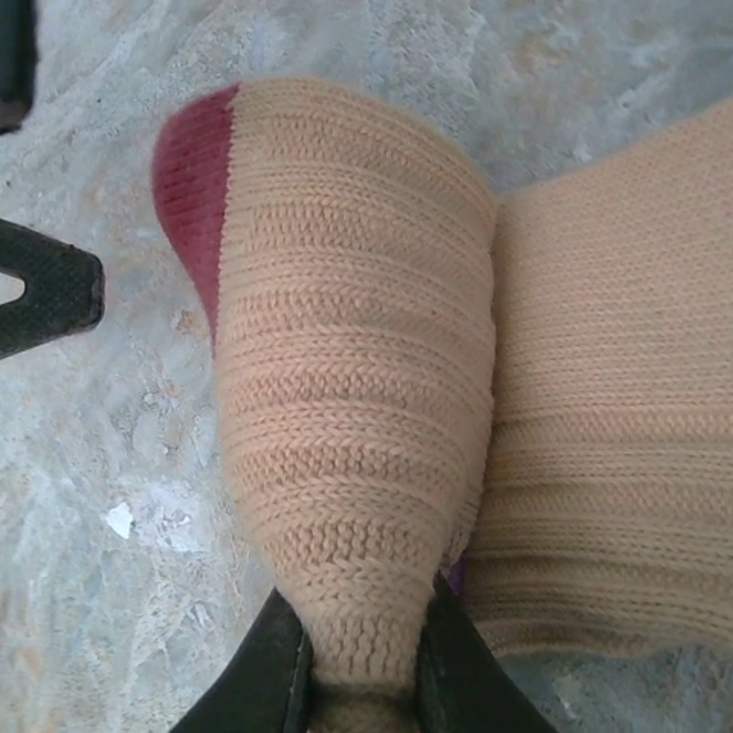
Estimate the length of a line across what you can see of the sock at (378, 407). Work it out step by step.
True size ≈ 7.3 cm
Opposite edges: (292, 80), (429, 600)
Size in the image = sqrt((429 - 292)^2 + (600 - 80)^2) = 538 px
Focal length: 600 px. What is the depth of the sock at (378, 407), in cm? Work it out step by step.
Distance = focal length * true size / size in the image = 600 * 7.3 / 538 = 8.1 cm
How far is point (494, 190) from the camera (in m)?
0.120
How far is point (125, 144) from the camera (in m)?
0.205
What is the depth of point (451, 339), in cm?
8.4
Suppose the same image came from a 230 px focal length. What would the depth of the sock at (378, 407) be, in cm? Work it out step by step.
Distance = focal length * true size / size in the image = 230 * 7.3 / 538 = 3.1 cm
